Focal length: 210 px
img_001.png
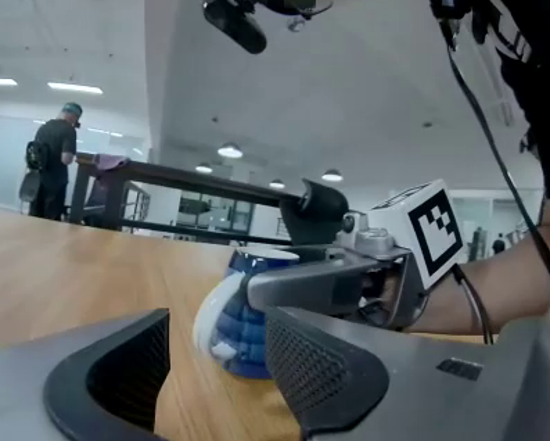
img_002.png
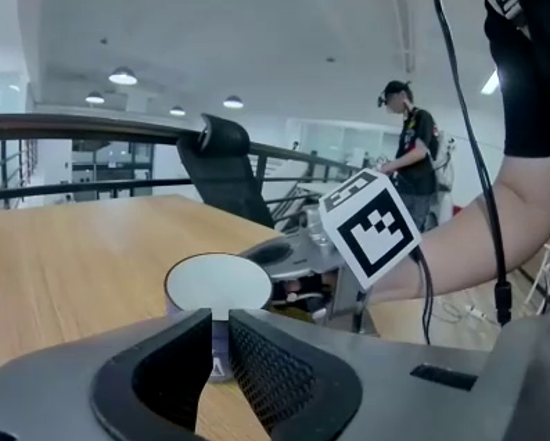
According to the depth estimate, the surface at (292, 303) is 0.203 metres from the camera.
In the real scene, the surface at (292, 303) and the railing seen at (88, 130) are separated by 0.745 metres, point to point.
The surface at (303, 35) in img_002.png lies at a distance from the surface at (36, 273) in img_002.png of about 4.192 metres.
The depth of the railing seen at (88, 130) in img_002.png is 0.455 metres.
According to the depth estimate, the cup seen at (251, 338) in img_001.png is 0.139 metres from the camera.
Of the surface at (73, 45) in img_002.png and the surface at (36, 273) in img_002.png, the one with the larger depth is the surface at (73, 45) in img_002.png.
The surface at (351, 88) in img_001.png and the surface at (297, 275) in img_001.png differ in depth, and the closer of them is the surface at (297, 275) in img_001.png.
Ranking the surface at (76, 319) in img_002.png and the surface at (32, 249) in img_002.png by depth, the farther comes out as the surface at (32, 249) in img_002.png.
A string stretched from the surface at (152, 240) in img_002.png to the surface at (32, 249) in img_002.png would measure 0.225 metres.
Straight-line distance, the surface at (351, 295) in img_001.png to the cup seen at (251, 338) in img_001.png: 0.077 metres.
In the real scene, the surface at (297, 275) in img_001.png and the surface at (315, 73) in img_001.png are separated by 3.526 metres, point to point.
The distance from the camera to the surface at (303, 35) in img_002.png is 2.834 metres.
